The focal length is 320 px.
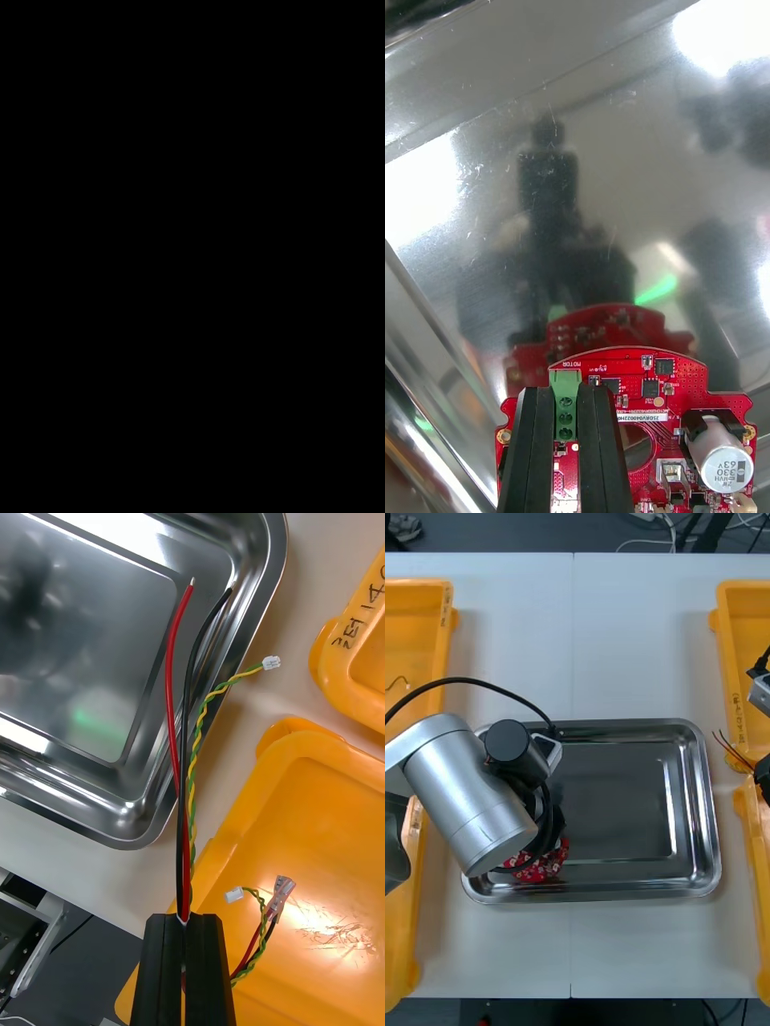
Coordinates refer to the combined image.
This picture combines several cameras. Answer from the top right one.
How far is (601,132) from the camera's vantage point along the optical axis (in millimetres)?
104

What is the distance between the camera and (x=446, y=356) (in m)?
0.119

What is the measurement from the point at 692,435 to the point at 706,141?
0.323 feet

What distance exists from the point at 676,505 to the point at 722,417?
1.37 inches

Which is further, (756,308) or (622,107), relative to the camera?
(756,308)

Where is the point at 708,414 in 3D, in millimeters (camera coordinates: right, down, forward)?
(48, 57, 108)

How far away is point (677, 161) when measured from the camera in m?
0.108

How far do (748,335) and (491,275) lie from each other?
104mm

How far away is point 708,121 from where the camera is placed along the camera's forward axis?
0.105 m

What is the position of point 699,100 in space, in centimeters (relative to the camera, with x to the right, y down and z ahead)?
(4.3, -4.9, 10.3)

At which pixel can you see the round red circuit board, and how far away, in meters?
(661, 376), 0.109 meters

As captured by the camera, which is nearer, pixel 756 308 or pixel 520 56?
pixel 520 56

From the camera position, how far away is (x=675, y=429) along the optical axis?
11.0cm

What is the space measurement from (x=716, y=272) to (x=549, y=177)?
0.072 metres

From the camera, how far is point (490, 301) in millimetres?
115

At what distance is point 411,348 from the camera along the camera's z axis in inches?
4.62

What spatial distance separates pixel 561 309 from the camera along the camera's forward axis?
4.63 inches
